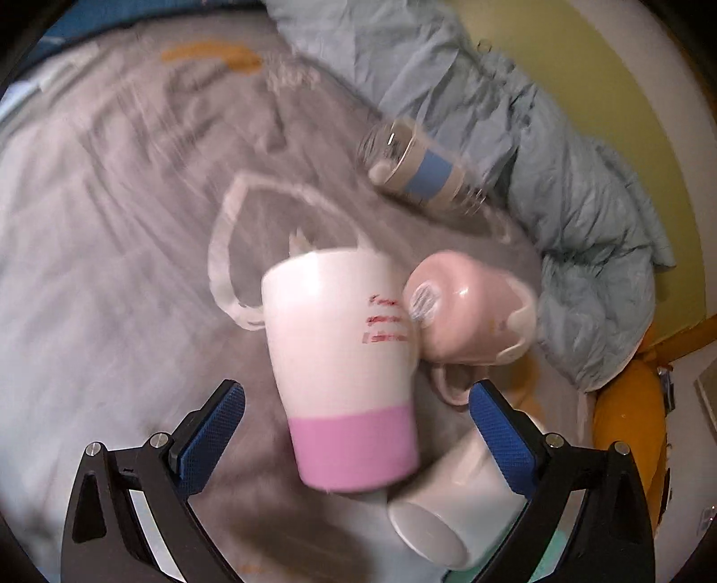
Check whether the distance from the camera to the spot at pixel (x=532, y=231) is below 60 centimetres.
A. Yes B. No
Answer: A
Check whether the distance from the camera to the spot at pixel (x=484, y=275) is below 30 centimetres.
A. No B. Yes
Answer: B
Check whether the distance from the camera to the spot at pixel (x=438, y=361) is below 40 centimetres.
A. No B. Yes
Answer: B
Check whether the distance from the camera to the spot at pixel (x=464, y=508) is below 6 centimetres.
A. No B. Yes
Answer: A
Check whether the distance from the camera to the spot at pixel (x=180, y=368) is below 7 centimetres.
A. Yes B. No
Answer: B
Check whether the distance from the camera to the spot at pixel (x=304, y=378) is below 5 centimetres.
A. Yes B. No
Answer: B
